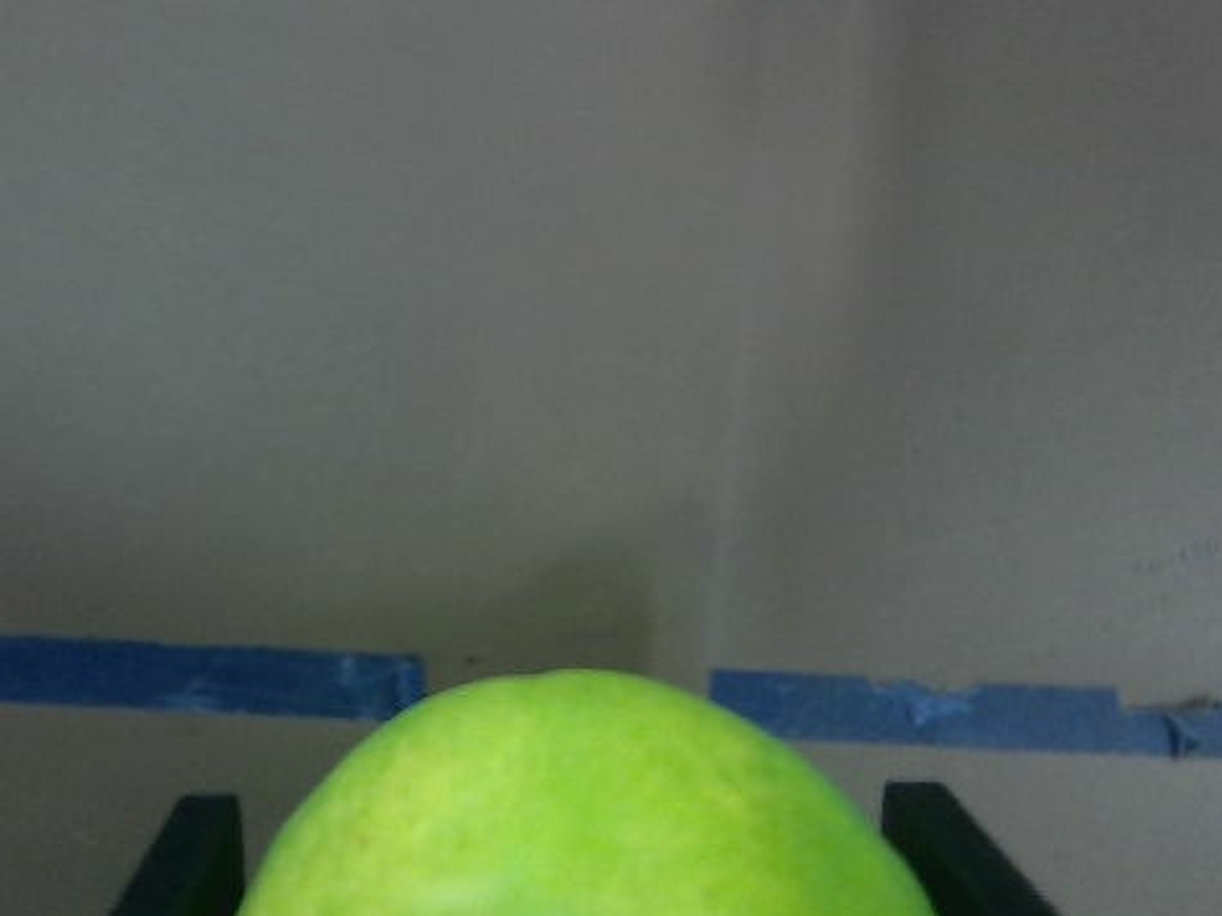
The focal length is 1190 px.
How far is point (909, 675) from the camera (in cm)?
16.9
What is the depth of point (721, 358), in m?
0.162
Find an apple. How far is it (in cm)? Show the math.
Location: (559, 840)
Opposite edges: (276, 838), (883, 838)
Size in the image = 883 − 276 = 607 px
Real size ≈ 6.5 cm
Distance from the camera = focal length × real size ÷ size in the image = 1190 × 6.5 ÷ 607 = 12.7 cm
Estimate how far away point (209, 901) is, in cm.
13.3
